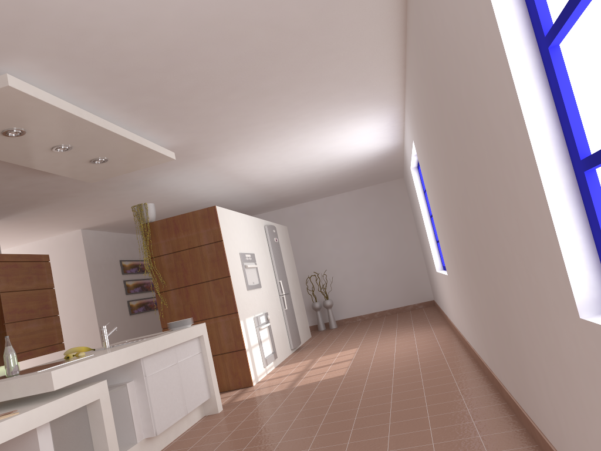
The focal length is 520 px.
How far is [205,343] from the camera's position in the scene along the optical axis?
184 inches

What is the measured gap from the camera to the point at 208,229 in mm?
5766

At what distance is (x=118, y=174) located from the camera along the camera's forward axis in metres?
5.01

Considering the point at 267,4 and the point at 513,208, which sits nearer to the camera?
the point at 513,208

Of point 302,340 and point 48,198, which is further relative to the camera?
point 302,340

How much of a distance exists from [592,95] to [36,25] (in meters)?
2.51

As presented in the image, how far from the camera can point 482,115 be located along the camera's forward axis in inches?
75.0

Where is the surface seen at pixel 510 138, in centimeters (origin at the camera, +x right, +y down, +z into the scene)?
(65, -27, 160)

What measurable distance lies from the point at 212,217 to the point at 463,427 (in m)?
3.68

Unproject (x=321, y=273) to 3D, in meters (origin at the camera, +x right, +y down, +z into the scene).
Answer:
(0.41, 0.95, 10.24)

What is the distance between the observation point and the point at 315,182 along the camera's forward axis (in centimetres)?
848

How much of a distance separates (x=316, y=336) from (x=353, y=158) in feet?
10.9

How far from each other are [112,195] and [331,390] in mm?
3647

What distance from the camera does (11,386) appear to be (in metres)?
2.73

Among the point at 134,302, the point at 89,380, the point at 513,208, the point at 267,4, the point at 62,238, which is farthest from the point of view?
the point at 134,302

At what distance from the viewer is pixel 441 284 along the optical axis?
21.4 feet

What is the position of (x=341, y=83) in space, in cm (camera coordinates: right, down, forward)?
(34, -118, 434)

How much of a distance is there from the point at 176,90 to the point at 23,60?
1.07 meters

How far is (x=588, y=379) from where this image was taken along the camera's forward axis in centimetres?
140

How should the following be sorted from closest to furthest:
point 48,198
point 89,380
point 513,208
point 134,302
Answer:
point 513,208 → point 89,380 → point 48,198 → point 134,302

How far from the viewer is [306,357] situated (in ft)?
22.4

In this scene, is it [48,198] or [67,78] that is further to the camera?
[48,198]

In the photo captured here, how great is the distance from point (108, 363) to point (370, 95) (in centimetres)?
319
